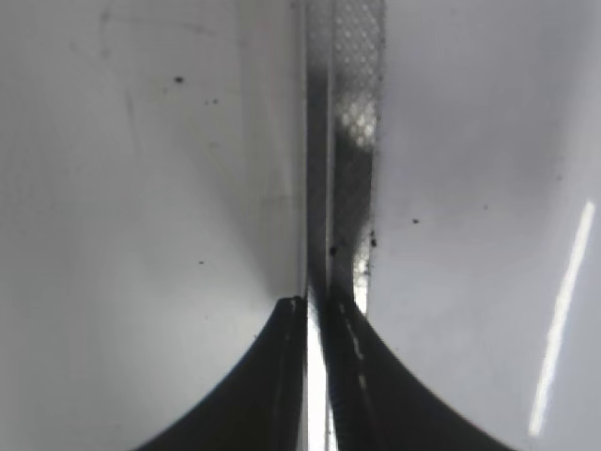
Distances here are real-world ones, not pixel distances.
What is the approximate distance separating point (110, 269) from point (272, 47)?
0.228 ft

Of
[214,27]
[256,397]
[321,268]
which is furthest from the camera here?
[321,268]

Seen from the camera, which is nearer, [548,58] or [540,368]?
[548,58]

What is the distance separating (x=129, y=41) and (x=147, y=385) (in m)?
0.095

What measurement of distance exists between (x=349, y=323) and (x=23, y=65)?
89mm

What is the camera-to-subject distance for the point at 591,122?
107mm

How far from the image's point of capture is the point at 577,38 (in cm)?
10.0

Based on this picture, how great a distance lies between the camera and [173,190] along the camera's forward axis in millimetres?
113

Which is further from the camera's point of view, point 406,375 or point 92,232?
point 92,232

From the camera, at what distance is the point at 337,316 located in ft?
0.341

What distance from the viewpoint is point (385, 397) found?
0.074 meters

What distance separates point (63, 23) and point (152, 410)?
0.108 metres

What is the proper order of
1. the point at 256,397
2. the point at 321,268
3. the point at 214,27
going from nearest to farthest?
the point at 256,397 → the point at 214,27 → the point at 321,268

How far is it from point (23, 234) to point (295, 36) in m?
0.083

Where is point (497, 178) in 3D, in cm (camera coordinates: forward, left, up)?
(11.2, -4.7, 0.8)

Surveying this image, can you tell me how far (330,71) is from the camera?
0.101m

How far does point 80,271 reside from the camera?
12.1cm

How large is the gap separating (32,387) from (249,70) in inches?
4.40

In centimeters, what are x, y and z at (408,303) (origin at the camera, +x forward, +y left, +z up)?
(12.5, -2.9, -2.5)

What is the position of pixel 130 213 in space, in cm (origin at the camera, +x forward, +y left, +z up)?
(11.4, 4.2, -0.1)

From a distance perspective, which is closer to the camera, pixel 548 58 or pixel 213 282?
pixel 548 58

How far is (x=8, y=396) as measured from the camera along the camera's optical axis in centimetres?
13.7

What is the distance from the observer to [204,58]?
101 millimetres
